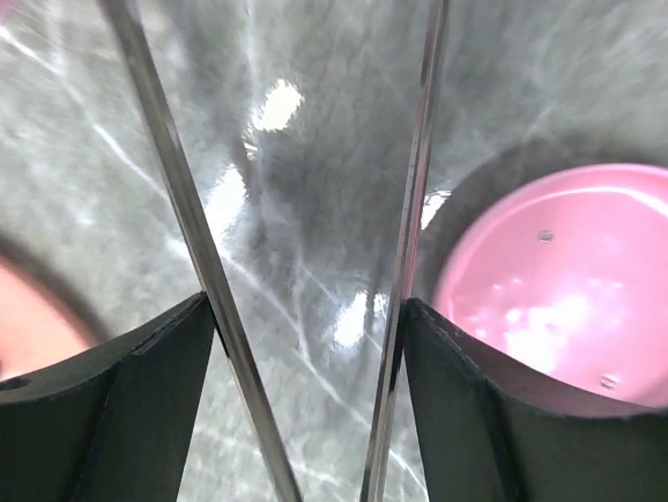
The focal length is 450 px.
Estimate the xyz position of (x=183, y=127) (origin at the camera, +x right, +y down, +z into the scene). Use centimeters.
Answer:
(-5.6, -4.6, 16.7)

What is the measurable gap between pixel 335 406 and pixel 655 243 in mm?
143

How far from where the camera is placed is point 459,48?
156 millimetres

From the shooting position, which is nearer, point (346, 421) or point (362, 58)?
point (362, 58)

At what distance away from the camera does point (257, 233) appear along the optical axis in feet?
0.589

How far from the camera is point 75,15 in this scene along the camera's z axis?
15.6 cm

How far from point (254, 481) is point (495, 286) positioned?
15.0 cm

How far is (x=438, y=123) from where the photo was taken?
0.538ft

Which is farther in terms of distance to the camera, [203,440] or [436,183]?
[203,440]

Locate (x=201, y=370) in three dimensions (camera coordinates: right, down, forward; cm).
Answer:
(-4.0, 3.6, 13.5)

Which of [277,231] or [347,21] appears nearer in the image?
[347,21]

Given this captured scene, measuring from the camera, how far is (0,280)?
6.95 inches

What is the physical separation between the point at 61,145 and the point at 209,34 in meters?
0.072

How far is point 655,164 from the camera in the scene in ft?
0.546

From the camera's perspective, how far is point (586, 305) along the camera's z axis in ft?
0.572

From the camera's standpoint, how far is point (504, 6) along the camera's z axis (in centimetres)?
15.1

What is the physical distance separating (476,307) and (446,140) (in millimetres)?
65

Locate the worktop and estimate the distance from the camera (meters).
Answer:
(305, 145), 0.168 meters
